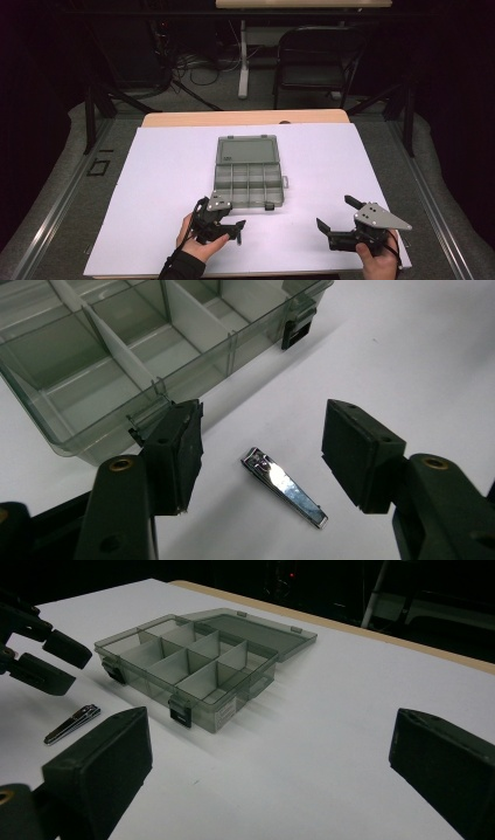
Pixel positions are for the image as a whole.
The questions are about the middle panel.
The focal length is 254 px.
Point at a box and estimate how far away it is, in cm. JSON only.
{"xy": [105, 355], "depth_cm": 16.6}
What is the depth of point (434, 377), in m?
0.199
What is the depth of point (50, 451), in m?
0.139
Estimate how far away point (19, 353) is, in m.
0.125
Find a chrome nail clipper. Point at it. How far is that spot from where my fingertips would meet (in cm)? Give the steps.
Where the fingertips would meet: pixel (270, 424), depth ≈ 11.2 cm
Chrome nail clipper: pixel (284, 486), depth ≈ 14.0 cm
Forward = object depth − fingertip depth = 14.0 − 11.2 = 2.8 cm
Right of the fingertips ≈ 1.0 cm
Down from the fingertips ≈ 3.5 cm
Distance = √(forward² + right² + down²) = √(2.8² + 1.0² + 3.5²) = 4.6 cm
